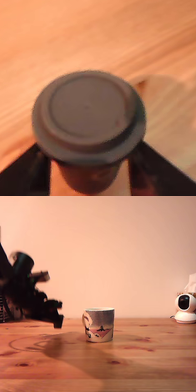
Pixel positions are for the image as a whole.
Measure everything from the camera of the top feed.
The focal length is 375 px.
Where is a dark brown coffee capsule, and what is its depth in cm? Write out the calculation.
Position in the image: (88, 118)
Edges: (32, 118), (145, 118)
Apparent size = 145 - 32 = 113 px
Real size ≈ 3.7 cm
Distance from the camera = focal length × real size / apparent size = 375 × 3.7 / 113 = 12.3 cm
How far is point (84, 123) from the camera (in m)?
0.117
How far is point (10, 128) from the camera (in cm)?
17.8
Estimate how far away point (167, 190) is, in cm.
8.8
